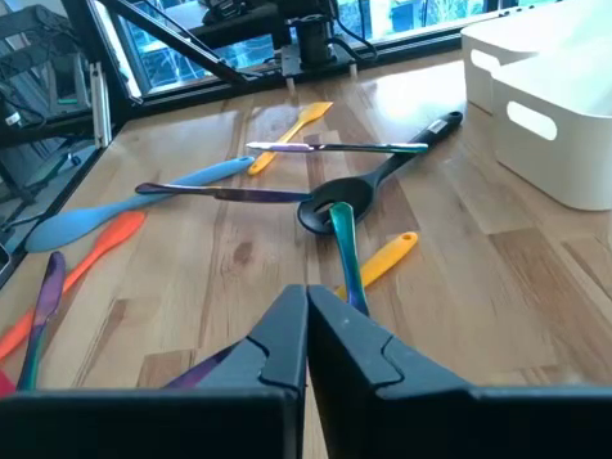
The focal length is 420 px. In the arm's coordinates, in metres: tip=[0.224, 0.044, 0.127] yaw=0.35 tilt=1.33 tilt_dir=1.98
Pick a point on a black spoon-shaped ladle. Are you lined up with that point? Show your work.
Black spoon-shaped ladle: pixel (341, 194)
Where the gripper would land, going straight down: below the picture
Gap right in the picture ≈ 0.024 m
Gap up in the picture ≈ 0.246 m
Picture right, in the arm's axes = (cos(yaw), sin(yaw)) = (cos(0.35), sin(0.35)) = (0.939, 0.343)
Picture up, in the arm's axes = (-sin(yaw), cos(yaw)) = (-0.343, 0.939)
Move = gap right * picture right + gap up * picture up = 0.024 * (0.939, 0.343) + 0.246 * (-0.343, 0.939) = (-0.062, 0.239) m
New position = tip + move = (0.224, 0.044) + (-0.062, 0.239) = (0.162, 0.283) m
Distance to move = sqrt((-0.062)^2 + 0.239^2) = 0.247 m
Lined up (within 0.02 m)? 0.247 >= 0.02, so no
